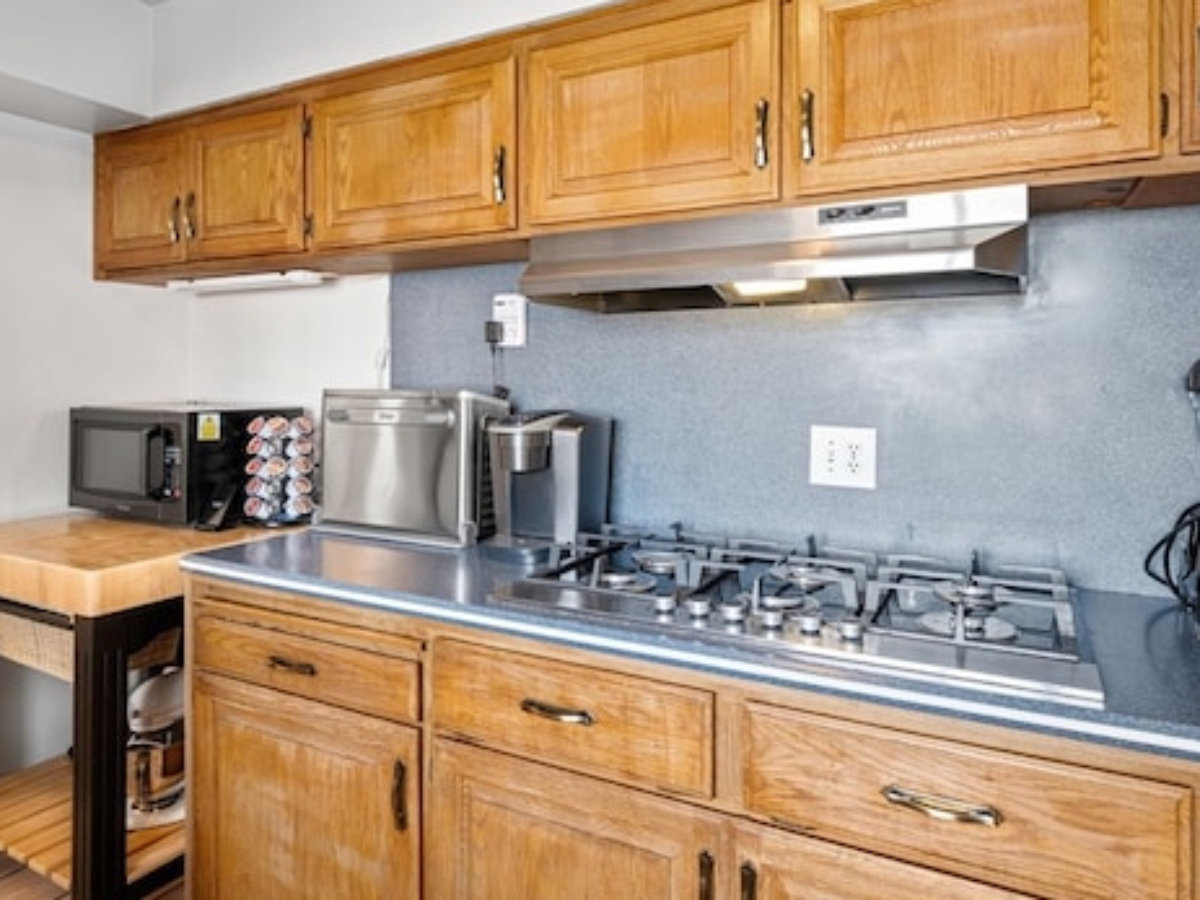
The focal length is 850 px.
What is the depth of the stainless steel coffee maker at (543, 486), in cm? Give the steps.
Endpoints: (550, 411), (550, 546)
Real size ≈ 31.0 cm
Size in the image = 546 - 411 = 135 px
Depth = focal length × real size / size in the image = 850 × 31.0 / 135 = 195.2 cm
